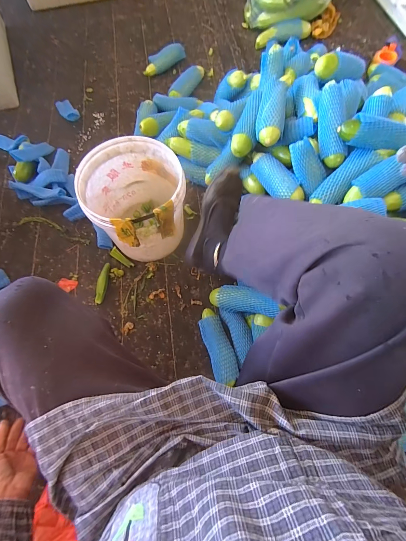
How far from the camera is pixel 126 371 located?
1.270 ft

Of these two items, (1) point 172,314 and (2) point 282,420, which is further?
(1) point 172,314

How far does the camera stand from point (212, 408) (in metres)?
0.345

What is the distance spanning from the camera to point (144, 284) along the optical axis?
814mm

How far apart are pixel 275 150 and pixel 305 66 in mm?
377

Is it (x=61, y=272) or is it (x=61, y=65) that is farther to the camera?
(x=61, y=65)

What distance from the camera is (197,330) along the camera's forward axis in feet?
2.507

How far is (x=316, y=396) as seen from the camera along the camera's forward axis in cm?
32.1

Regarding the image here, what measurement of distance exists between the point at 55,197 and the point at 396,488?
1.191 meters

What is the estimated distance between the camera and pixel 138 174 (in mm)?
798

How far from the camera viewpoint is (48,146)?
39.39 inches

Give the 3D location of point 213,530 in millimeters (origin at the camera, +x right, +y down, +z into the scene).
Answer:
(8, 203, 214)

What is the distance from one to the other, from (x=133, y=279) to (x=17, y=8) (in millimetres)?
1572

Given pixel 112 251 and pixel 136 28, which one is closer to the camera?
pixel 112 251

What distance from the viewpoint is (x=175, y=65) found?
46.53 inches

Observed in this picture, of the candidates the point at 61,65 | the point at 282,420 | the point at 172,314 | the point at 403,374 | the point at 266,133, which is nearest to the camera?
the point at 403,374

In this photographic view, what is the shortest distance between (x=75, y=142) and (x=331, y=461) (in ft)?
3.814

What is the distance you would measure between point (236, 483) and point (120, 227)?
1.680 ft

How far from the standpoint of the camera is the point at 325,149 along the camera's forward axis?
66.9 cm

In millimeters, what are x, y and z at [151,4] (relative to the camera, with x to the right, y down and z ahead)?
(-260, -1346, 1388)

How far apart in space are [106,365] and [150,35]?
4.959ft

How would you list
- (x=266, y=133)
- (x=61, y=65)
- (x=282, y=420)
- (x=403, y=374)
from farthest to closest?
1. (x=61, y=65)
2. (x=266, y=133)
3. (x=282, y=420)
4. (x=403, y=374)

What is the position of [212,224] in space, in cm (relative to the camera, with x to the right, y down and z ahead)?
(2.1, -10.4, 62.2)
